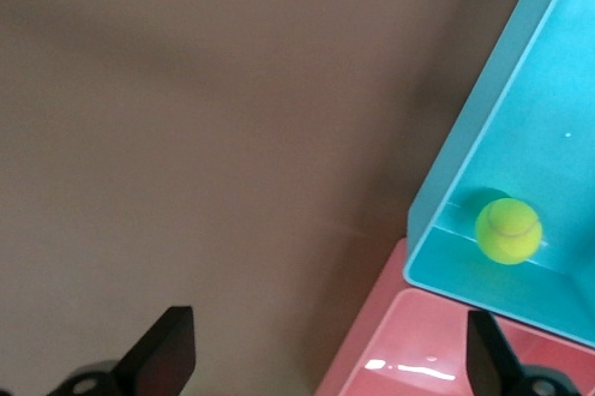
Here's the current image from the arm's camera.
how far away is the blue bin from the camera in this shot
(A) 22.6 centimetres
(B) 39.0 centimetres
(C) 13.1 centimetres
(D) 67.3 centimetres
B
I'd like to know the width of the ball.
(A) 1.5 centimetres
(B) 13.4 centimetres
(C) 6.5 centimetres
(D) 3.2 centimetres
C
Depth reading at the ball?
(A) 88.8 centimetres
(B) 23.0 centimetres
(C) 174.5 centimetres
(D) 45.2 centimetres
D
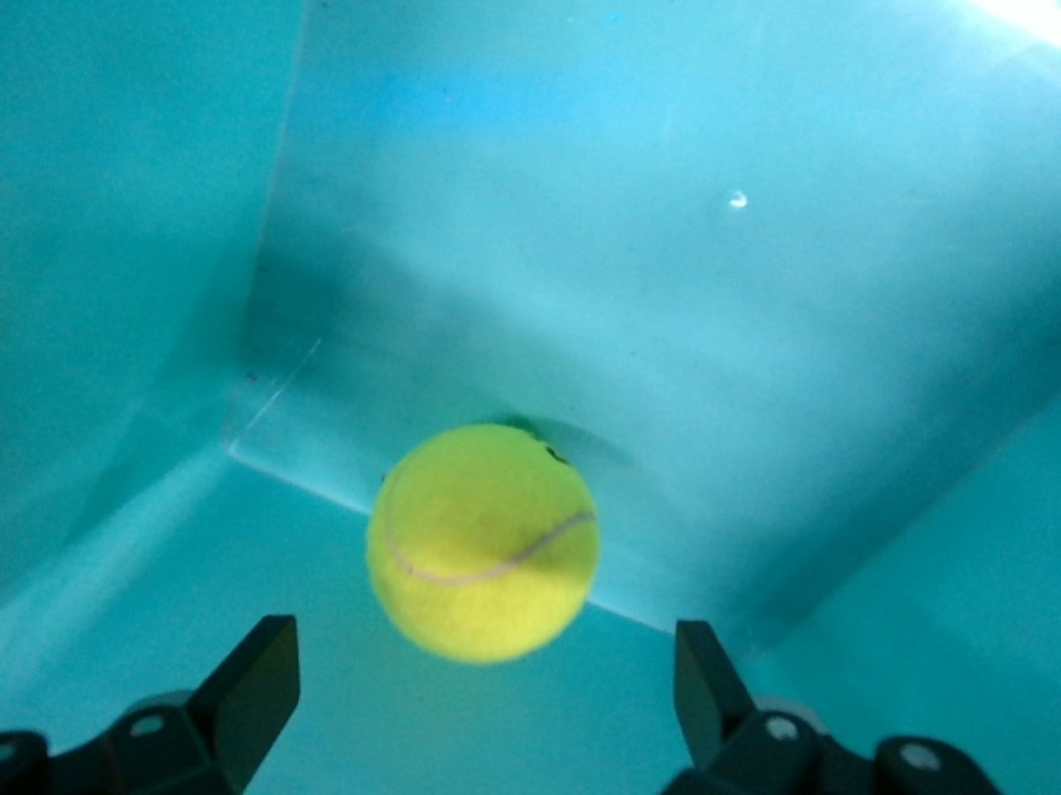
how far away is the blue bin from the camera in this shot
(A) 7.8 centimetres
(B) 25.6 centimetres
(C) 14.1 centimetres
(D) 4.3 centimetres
C
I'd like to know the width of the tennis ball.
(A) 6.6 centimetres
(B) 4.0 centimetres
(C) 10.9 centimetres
A
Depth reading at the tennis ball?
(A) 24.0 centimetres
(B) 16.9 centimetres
B
